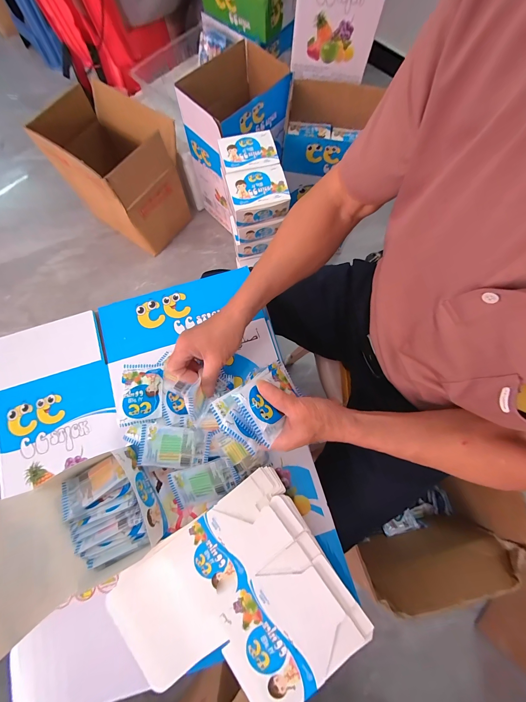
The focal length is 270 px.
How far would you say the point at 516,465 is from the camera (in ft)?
0.930

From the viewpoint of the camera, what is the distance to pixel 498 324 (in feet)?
0.705

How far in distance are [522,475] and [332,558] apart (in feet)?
0.860

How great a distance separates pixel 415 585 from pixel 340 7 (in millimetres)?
1371

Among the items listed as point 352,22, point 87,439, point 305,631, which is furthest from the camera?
point 352,22

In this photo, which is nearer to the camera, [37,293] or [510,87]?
[510,87]

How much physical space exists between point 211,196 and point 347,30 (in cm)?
60.1

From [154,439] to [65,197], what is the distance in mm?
1388

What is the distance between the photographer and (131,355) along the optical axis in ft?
1.576

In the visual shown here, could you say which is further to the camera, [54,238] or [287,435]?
[54,238]

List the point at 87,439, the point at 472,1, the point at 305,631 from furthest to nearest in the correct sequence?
1. the point at 87,439
2. the point at 305,631
3. the point at 472,1

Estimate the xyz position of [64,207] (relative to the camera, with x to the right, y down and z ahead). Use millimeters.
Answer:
(-906, -653, 1213)

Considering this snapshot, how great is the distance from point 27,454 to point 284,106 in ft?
3.671

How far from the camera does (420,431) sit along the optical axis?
32.7 cm

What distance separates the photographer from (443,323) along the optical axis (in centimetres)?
26.8

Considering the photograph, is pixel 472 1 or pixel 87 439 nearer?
pixel 472 1

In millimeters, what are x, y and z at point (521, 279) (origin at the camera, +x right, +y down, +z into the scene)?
(186, -51, 191)

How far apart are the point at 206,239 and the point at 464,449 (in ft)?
3.835

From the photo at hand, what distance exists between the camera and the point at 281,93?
0.798 metres

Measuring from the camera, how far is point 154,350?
0.481 m

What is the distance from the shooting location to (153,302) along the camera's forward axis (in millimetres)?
501

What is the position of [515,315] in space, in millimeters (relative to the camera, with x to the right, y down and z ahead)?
(193, -27, 203)

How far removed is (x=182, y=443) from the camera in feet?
1.318
